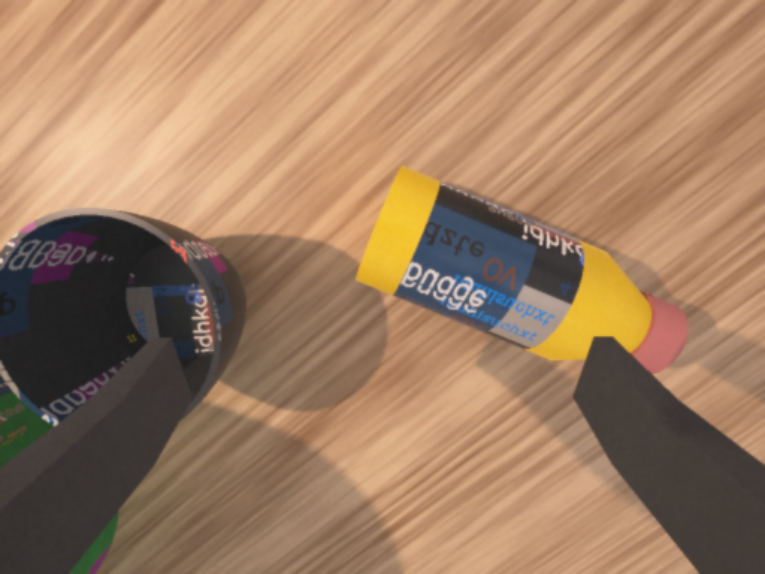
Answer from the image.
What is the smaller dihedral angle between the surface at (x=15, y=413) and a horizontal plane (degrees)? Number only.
89
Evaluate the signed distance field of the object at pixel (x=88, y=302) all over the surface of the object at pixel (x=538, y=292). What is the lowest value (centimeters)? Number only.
4.3
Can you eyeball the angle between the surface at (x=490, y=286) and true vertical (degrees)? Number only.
79
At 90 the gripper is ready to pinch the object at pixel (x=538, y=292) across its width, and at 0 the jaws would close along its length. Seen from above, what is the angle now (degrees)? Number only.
22
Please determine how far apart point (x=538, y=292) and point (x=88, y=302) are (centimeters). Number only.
17.2
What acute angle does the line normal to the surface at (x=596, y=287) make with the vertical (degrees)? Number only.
21
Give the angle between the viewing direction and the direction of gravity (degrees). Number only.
9
